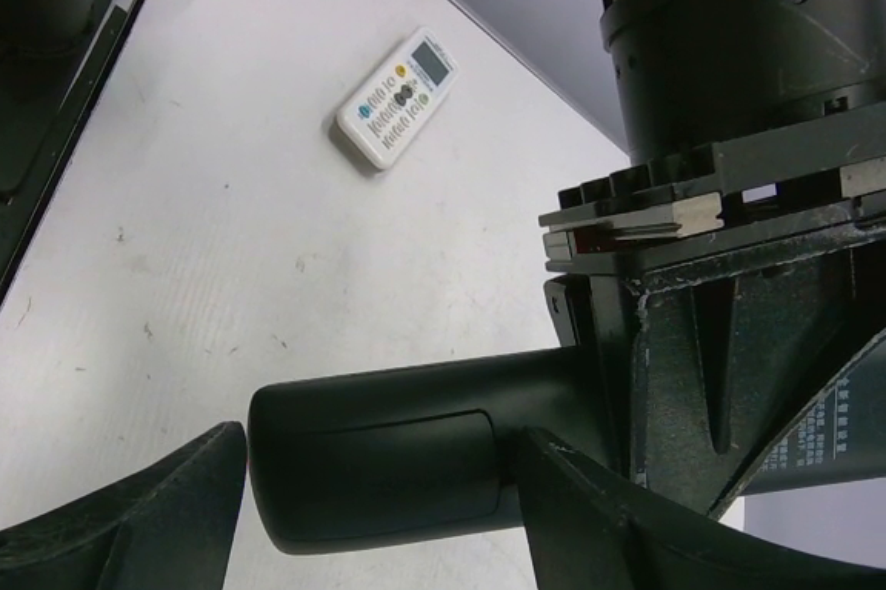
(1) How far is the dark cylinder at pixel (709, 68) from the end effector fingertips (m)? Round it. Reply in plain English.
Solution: Around 0.11 meters, I'd say.
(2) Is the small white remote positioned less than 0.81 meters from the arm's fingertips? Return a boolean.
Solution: True
